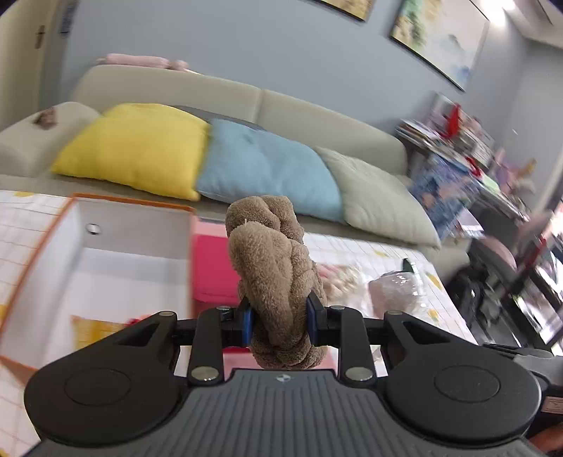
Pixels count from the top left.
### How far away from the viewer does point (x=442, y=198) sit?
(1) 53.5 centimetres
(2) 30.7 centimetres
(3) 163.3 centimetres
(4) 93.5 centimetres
4

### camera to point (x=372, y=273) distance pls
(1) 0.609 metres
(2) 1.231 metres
1

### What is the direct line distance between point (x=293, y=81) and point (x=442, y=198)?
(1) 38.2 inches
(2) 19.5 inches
1

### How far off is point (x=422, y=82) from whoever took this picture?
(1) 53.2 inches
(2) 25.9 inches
1

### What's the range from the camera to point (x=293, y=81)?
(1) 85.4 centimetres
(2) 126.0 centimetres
2

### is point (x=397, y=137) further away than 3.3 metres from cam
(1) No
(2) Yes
1

